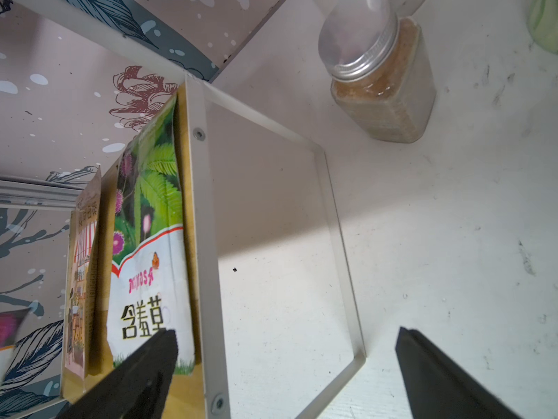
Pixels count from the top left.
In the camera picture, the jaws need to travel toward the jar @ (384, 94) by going up.
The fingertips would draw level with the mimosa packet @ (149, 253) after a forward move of 4.4 centimeters.
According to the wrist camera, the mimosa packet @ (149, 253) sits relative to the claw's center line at 0.7 centimeters up.
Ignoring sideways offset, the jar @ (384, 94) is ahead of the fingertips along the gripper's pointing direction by 9.5 centimeters.
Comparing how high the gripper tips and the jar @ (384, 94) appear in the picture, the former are lower.
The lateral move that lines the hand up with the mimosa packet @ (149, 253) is 7.8 centimeters to the left.
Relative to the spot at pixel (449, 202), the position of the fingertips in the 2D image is lower.
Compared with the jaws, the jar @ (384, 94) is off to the right.
